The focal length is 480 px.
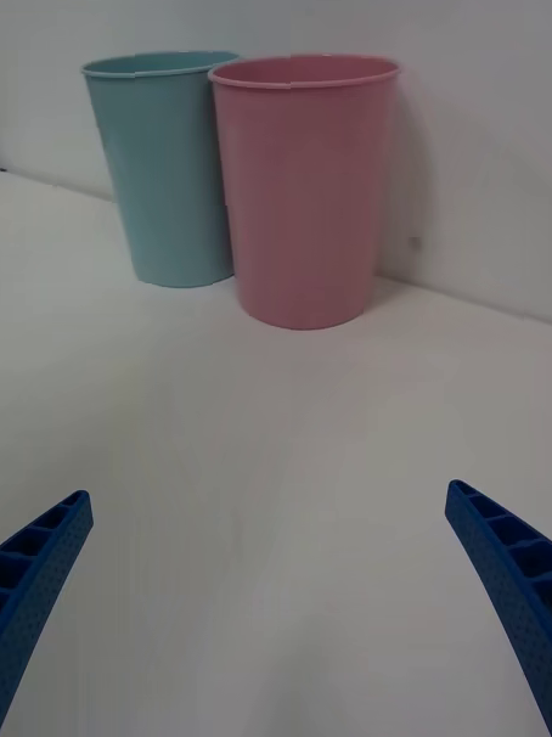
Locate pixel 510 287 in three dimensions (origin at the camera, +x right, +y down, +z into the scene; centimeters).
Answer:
(24.1, -8.3, 49.4)

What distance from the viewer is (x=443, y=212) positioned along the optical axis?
0.489 meters

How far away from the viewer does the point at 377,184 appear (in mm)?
423

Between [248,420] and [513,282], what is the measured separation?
1.018 ft

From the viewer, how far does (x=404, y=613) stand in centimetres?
27.1

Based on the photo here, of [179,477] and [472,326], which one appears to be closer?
[179,477]

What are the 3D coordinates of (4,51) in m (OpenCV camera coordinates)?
(-0.437, -0.510, 0.746)

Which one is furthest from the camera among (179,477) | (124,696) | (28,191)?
(28,191)

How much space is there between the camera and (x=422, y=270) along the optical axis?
0.538 meters

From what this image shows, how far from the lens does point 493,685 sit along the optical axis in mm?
243

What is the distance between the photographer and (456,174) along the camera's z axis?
1.514 ft

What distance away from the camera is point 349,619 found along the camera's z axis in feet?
0.883

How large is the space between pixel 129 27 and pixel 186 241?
0.301 m

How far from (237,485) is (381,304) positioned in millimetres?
275

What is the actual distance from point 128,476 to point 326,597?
0.165 m

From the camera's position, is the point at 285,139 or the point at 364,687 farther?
the point at 285,139

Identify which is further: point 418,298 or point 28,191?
point 28,191

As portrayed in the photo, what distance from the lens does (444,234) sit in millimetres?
501

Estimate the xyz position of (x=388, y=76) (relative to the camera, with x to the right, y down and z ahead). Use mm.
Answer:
(86, -224, 362)

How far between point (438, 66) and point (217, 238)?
0.270 metres

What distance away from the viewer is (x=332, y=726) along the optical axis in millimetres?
230

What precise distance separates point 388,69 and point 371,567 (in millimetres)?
404

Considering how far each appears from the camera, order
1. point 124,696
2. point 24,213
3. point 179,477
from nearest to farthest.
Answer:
point 124,696, point 179,477, point 24,213
